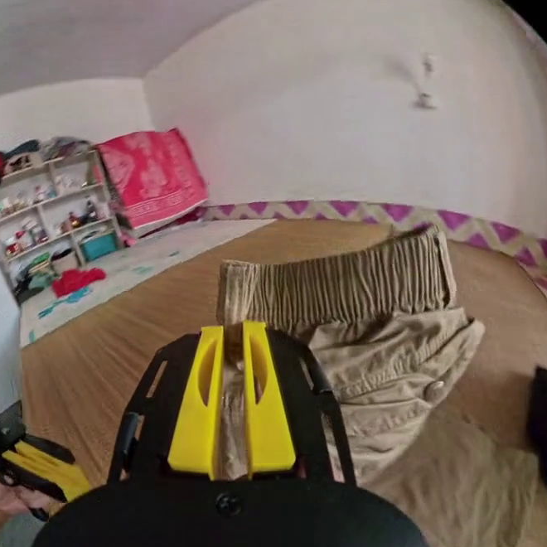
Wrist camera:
<question>distance from camera to pixel (222, 120)? Report lengths in m.</question>
<answer>2.1 m</answer>
<question>i need the depth for pixel (74, 254)
Report lengths in m.</question>
<answer>1.8 m</answer>
<question>Report the depth value at pixel (150, 167). Report lengths in m.</question>
<answer>2.1 m</answer>
<question>Which is the more distant of pixel (364, 219) and pixel (165, 217)?</question>
<answer>pixel (165, 217)</answer>
<question>Roughly how far is pixel (239, 132) from pixel (150, 167) in the actual scene? Report lengths in m.</question>
<answer>0.9 m</answer>
<question>So how far away from us is pixel (239, 132) in this picture? Report lengths in m.</question>
<answer>2.1 m</answer>
<question>depth from camera for pixel (152, 178)
Report lengths in m.</question>
<answer>2.1 m</answer>
